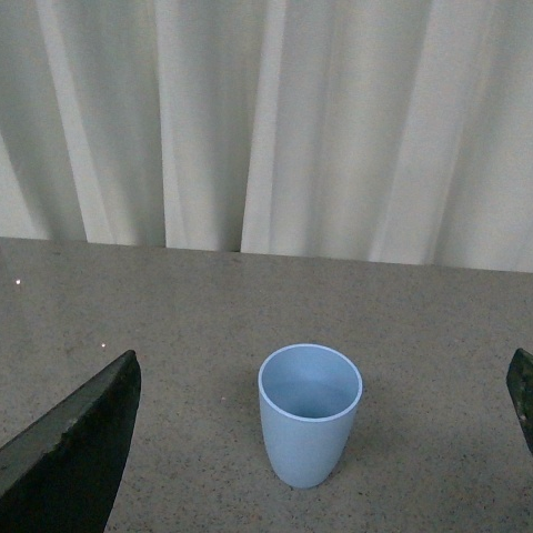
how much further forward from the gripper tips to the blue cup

To be level with the blue cup, the gripper must still advance 20.4 cm.

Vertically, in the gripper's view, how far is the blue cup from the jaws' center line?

In the end effector's frame, the blue cup's up/down displacement from the approach line is 20.7 cm down.

